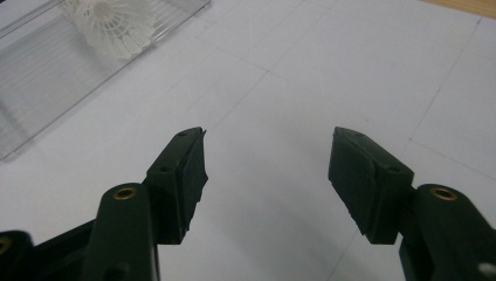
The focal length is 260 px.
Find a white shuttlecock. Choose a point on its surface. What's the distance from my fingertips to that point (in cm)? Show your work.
Where the fingertips would meet: pixel (267, 155), depth: about 11.2 cm
White shuttlecock: pixel (114, 21), depth: about 27.0 cm
Forward = object depth - fingertip depth = 27.0 - 11.2 = 15.8 cm
Right of the fingertips: about -15.2 cm
Down from the fingertips: about -13.4 cm
Total distance = sqrt(forward^2 + right^2 + down^2) = sqrt(15.8^2 + (-15.2)^2 + (-13.4)^2) = 25.7 cm
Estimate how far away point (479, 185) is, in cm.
15.2
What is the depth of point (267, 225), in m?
0.156
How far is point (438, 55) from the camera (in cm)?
20.7
